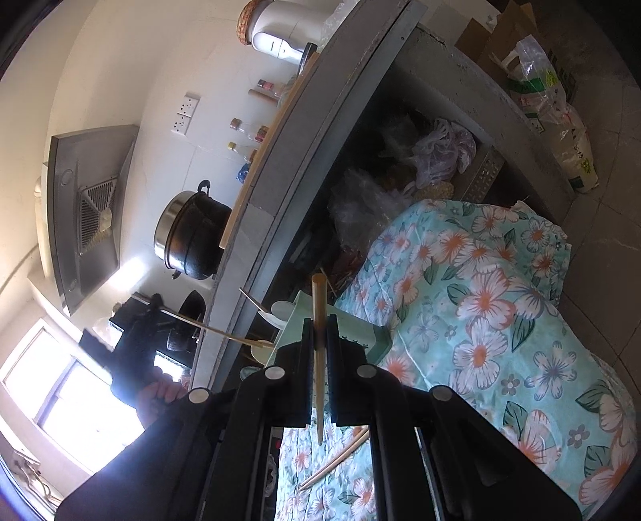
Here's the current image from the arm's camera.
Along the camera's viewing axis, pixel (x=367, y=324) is 13.0 inches out.
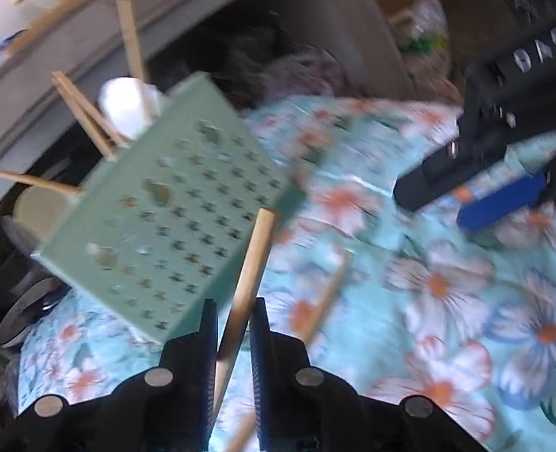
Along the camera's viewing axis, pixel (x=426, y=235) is 8.6 inches out.
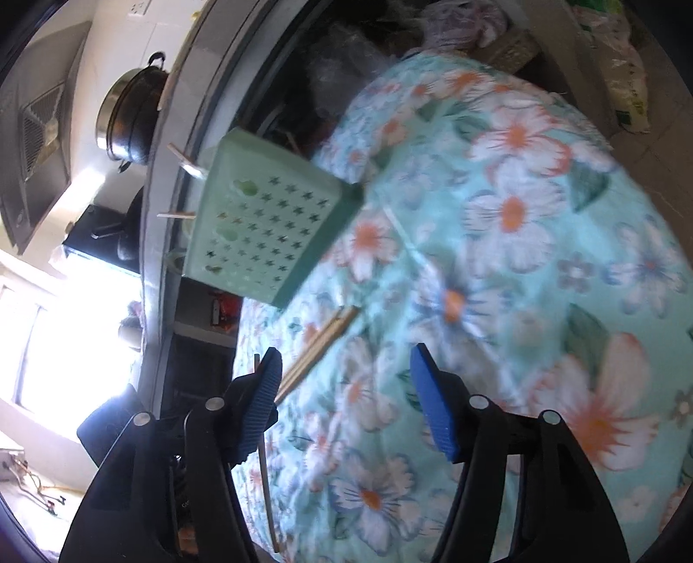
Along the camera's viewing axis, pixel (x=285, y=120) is 25.6 inches out.
